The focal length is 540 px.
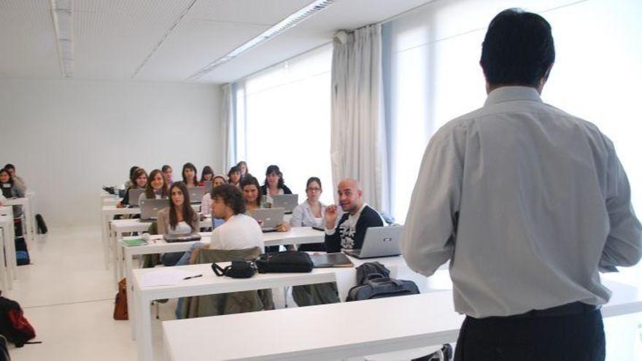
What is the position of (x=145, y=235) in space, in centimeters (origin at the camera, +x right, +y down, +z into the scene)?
(-145, 45, 448)

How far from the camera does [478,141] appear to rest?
1.24 metres

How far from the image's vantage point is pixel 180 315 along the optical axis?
147 inches

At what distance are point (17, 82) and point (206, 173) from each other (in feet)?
15.6

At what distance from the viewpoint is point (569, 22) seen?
12.9 feet

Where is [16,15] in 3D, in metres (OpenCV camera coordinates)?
(-3.03, -1.64, 5.40)

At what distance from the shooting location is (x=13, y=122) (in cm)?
1057

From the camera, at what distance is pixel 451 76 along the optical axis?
203 inches

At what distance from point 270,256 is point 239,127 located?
842 cm

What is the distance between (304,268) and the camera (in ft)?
10.5

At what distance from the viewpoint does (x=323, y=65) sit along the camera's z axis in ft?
25.2

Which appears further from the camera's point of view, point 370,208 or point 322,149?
point 322,149

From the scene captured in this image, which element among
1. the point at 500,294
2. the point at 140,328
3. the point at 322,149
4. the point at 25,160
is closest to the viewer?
the point at 500,294

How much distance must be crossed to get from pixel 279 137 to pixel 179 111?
3.39 meters

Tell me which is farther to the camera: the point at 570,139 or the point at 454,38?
the point at 454,38

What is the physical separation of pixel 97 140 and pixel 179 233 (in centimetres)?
707

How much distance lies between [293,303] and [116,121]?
796 cm

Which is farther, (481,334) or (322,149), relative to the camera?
(322,149)

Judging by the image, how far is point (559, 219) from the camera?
1240 mm

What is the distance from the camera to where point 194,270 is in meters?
3.25

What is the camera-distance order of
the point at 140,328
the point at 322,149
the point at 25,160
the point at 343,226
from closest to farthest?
the point at 140,328, the point at 343,226, the point at 322,149, the point at 25,160

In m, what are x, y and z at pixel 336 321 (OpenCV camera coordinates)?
(0.06, 0.55, 2.12)

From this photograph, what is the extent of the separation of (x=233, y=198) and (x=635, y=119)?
2686 mm
